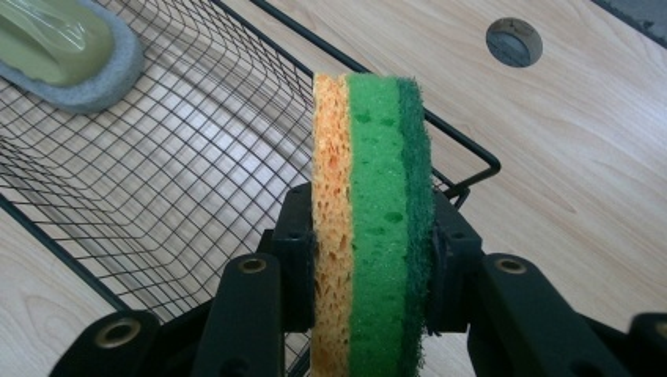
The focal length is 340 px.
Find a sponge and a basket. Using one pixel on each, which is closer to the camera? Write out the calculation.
Sponge: pixel (372, 153), depth: about 8.0 cm
Basket: pixel (145, 184), depth: about 23.9 cm
Comparison: 8.0 < 23.9
Closer: sponge
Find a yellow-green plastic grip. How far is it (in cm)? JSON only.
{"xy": [57, 38], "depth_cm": 21.3}
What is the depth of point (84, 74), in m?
0.227
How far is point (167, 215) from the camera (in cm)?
23.4
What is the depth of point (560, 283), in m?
0.240
